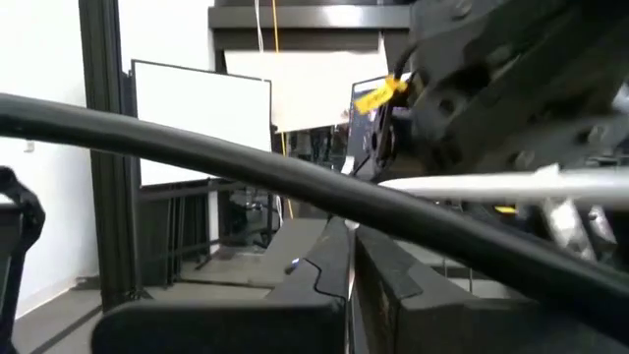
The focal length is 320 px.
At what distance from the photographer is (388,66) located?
3215 mm

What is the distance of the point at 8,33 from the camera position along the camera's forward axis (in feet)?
6.350

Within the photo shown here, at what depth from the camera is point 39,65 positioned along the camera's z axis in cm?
210.8

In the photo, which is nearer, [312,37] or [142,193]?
[142,193]

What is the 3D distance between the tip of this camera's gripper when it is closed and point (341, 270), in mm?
41

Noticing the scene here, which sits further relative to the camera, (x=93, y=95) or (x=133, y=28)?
(x=133, y=28)

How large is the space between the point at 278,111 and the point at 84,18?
2933mm

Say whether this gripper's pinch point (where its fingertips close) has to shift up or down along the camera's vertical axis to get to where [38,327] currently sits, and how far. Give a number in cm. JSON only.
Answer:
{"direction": "down", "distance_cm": 94.5}

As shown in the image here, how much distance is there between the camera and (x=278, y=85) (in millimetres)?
3251

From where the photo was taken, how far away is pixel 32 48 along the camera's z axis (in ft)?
6.764

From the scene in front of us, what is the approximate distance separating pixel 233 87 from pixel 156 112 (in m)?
0.696

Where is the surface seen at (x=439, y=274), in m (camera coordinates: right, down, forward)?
(0.025, 0.020, 0.067)

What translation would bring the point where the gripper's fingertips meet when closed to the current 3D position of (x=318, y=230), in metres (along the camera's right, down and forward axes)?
(-0.018, 0.183, 1.109)

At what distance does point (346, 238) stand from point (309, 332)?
0.054 meters

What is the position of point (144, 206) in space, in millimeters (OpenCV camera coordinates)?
(-1303, 209, 2338)

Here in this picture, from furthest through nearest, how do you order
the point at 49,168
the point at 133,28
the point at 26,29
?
the point at 133,28, the point at 49,168, the point at 26,29

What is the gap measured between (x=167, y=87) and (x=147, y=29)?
70.3 cm

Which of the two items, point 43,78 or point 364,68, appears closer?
point 43,78

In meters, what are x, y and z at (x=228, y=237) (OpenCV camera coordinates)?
(-0.935, 0.604, 3.214)

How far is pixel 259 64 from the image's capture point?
3221 millimetres

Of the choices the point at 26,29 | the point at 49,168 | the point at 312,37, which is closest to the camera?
the point at 26,29

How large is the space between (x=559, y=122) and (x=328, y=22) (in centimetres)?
337.0

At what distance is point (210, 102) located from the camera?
2567 mm

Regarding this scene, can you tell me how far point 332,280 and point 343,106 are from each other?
10.982 feet

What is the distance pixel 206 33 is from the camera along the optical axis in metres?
3.136

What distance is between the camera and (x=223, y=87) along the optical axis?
2.638 m

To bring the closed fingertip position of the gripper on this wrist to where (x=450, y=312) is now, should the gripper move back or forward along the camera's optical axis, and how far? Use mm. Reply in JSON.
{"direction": "back", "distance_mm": 69}
